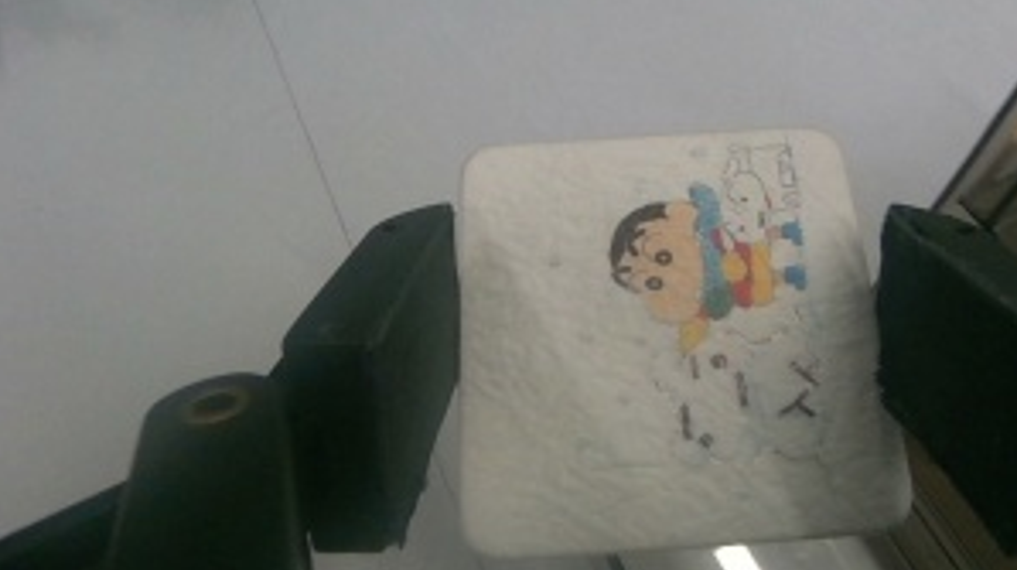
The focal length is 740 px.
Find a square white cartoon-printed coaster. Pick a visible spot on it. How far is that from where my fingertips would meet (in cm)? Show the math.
Where the fingertips would meet: pixel (661, 260), depth ≈ 11.2 cm
Square white cartoon-printed coaster: pixel (674, 336), depth ≈ 8.8 cm
Forward = object depth - fingertip depth = 8.8 - 11.2 = -2.4 cm
Right of the fingertips ≈ 0.0 cm
Down from the fingertips ≈ 0.8 cm
Total distance = √(forward² + right² + down²) = √((-2.4)² + 0.0² + 0.8²) = 2.5 cm
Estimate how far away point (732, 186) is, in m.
0.095
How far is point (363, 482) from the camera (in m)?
0.068
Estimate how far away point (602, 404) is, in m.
0.085
